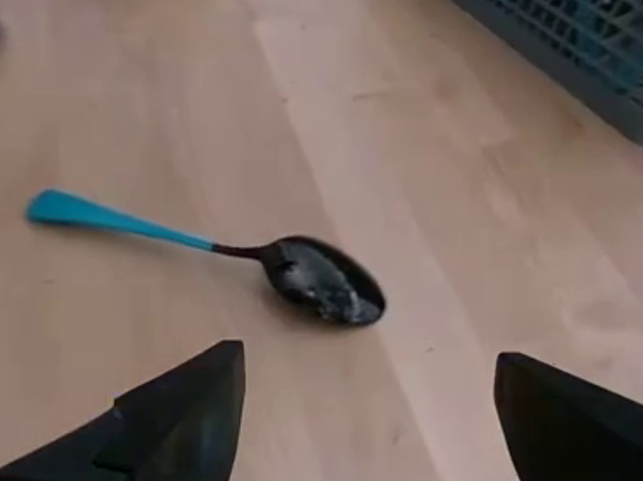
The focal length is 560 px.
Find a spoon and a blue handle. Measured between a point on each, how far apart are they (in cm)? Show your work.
Spoon: at (314, 273), depth: about 26.9 cm
Blue handle: at (57, 208), depth: about 29.2 cm
Difference across the image: about 14.1 cm
Depth difference = 29.2 - 26.9 = 2.3 cm
Distance = sqrt(difference across the image^2 + depth difference^2) = sqrt(14.1^2 + 2.3^2) = 14.3 cm
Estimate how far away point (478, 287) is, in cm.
28.8
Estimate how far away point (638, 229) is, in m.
0.32
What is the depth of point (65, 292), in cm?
27.3
